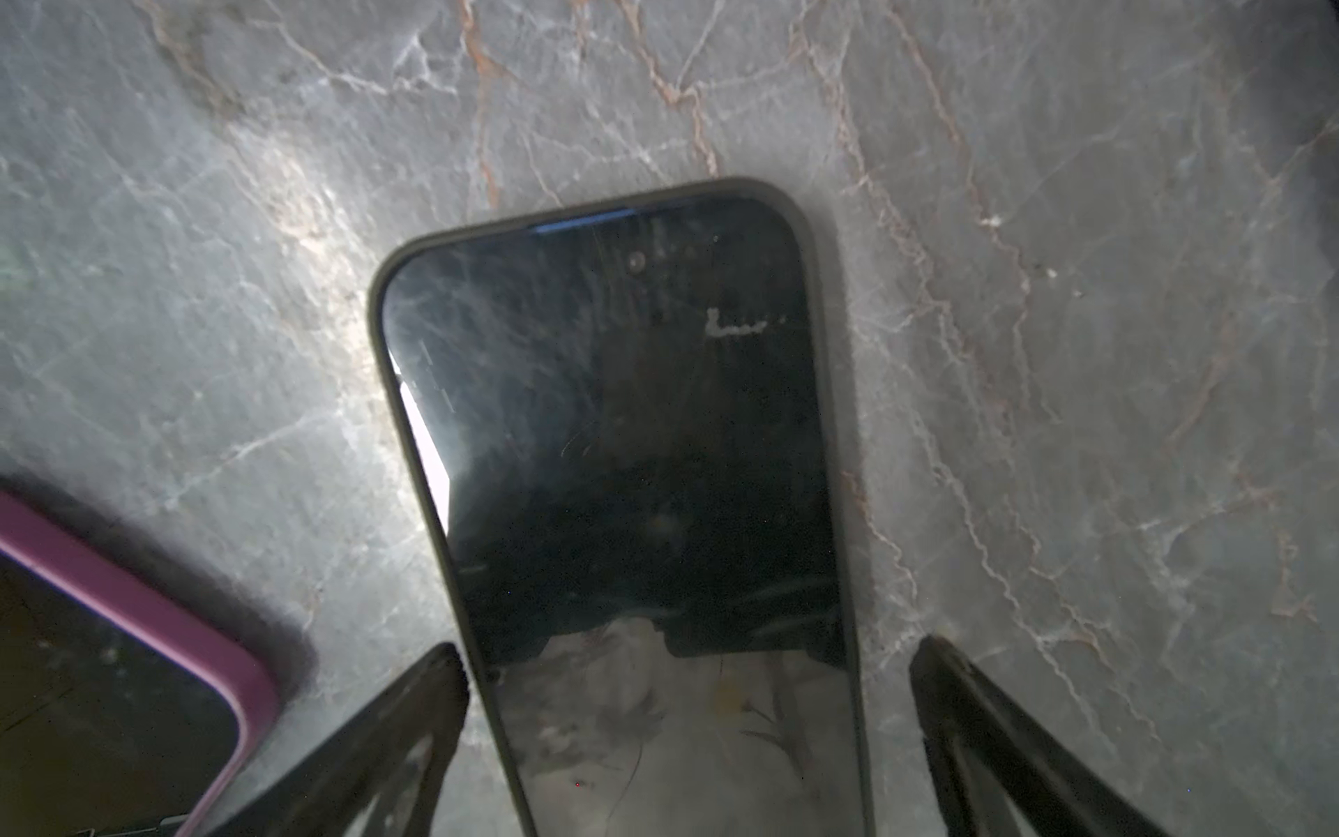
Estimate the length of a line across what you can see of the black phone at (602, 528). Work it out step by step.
True size ≈ 7.3 cm
Endpoints: (438, 547), (831, 503)
Size in pixels = √((831 − 438)² + (547 − 503)²) = 395 px
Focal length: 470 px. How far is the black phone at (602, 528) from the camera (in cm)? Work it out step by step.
Distance = focal length × true size ÷ size in pixels = 470 × 7.3 ÷ 395 = 8.7 cm
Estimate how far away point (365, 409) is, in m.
0.090
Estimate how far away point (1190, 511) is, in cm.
10.5
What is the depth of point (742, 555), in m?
0.090
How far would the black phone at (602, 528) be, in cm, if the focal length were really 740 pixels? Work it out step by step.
Distance = focal length × true size ÷ size in pixels = 740 × 7.3 ÷ 395 = 13.7 cm
